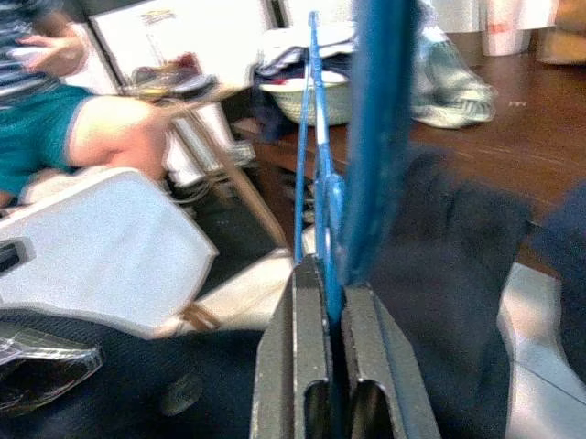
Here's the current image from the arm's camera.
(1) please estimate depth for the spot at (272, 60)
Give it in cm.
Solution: Along the camera's viewing axis, the spot at (272, 60) is 61.9 cm out.
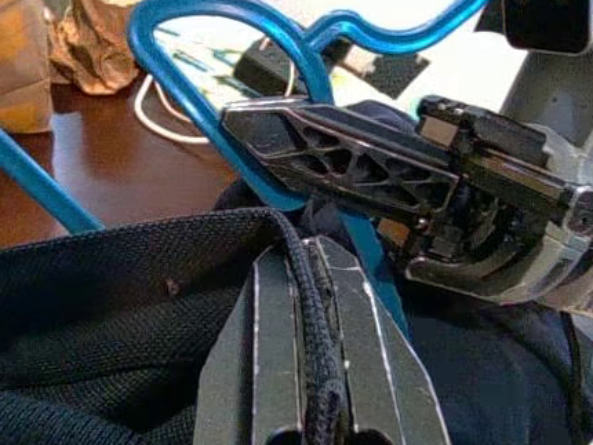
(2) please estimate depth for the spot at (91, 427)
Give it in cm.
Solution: Along the camera's viewing axis, the spot at (91, 427) is 9.0 cm out.
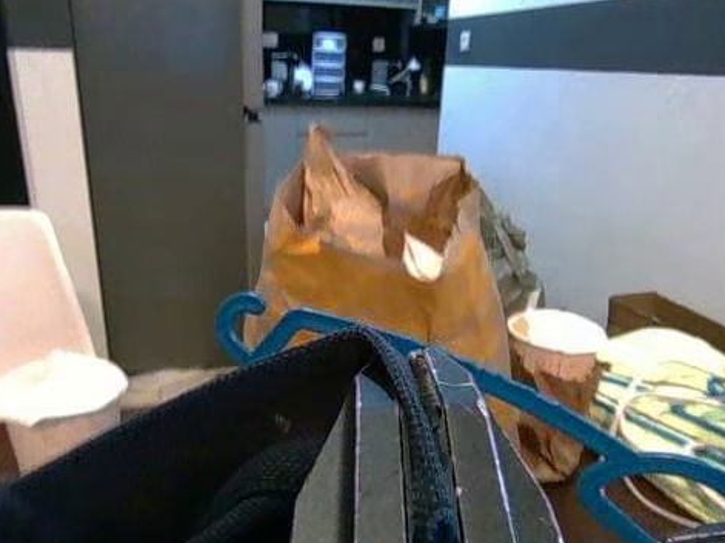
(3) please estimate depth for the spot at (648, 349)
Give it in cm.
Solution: Along the camera's viewing axis, the spot at (648, 349) is 78.0 cm out.
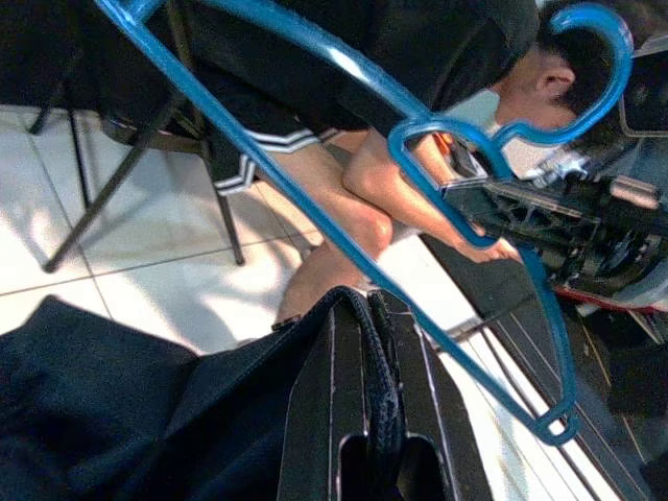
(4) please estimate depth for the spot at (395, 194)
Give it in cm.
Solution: Along the camera's viewing axis, the spot at (395, 194) is 74.0 cm out.
